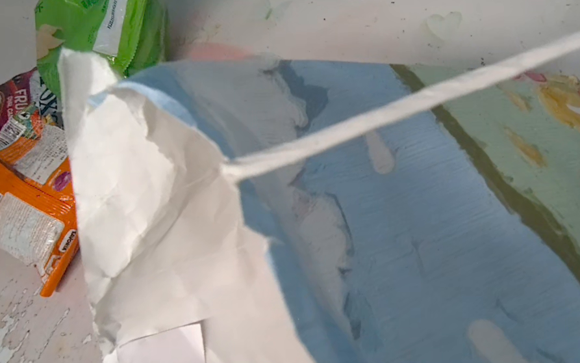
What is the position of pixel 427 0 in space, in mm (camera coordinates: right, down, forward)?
(143, -171, 429)

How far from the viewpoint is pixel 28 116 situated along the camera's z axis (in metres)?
0.504

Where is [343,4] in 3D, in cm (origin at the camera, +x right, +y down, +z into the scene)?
(6.2, -17.8, 47.1)

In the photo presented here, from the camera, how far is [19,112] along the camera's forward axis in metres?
0.512

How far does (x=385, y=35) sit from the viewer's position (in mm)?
431

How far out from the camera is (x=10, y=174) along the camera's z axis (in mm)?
471

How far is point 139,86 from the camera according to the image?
140 millimetres

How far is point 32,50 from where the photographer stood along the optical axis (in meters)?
0.637

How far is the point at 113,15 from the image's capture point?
42.8cm

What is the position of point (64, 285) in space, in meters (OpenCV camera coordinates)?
(-0.205, 0.091, 0.455)

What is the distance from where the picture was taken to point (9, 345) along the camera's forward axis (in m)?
0.449

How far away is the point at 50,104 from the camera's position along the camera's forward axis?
1.663 feet

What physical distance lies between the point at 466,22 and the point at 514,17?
4.4 centimetres
